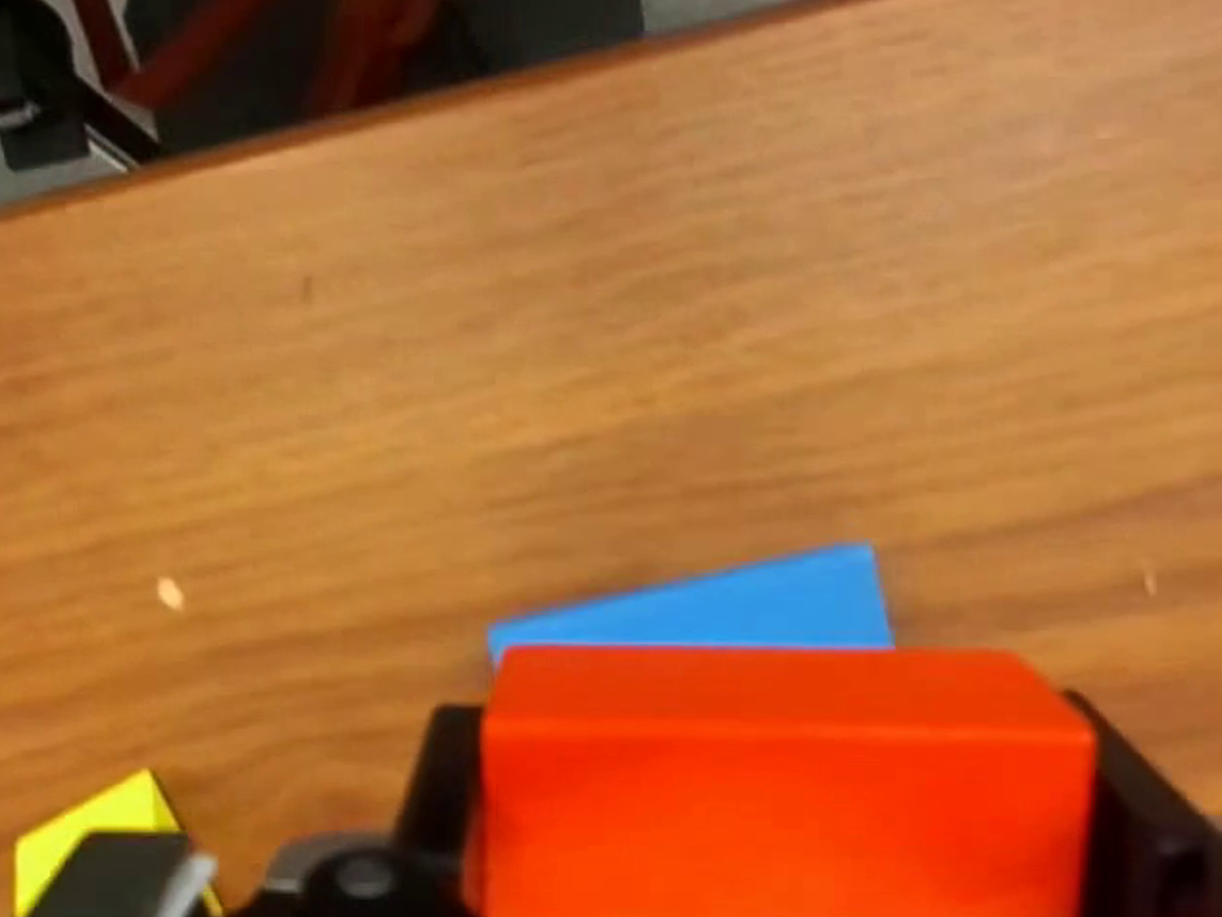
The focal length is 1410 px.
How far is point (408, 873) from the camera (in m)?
0.12
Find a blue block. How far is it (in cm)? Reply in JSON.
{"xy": [796, 602], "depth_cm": 22.2}
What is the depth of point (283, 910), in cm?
11.9
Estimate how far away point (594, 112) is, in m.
0.25
